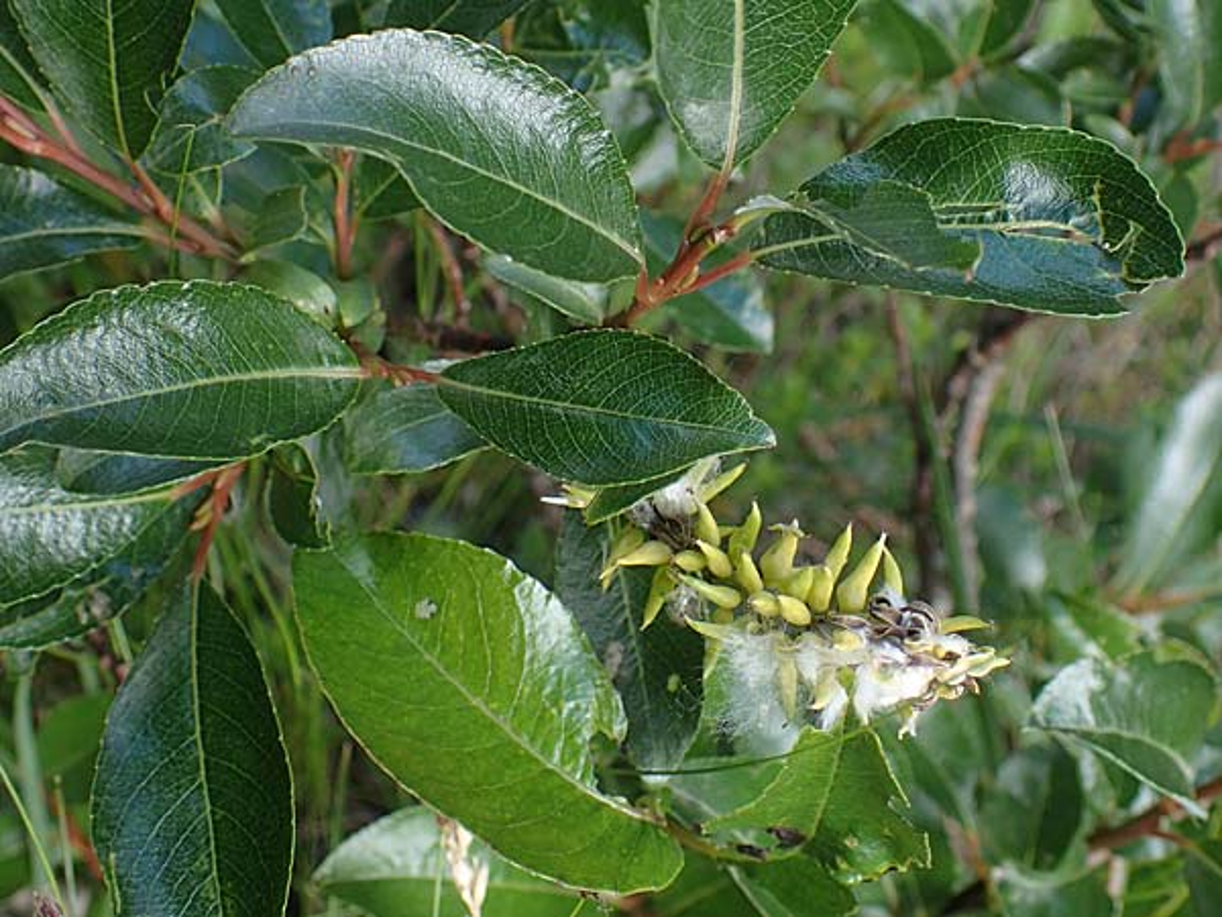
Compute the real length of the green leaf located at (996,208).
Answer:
About 3.6 cm, I think.
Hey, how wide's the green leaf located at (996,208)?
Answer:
1.6 cm, roughly.
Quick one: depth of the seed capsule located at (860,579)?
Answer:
It's 17.5 cm away.
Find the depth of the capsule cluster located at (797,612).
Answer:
Roughly 17.4 cm.
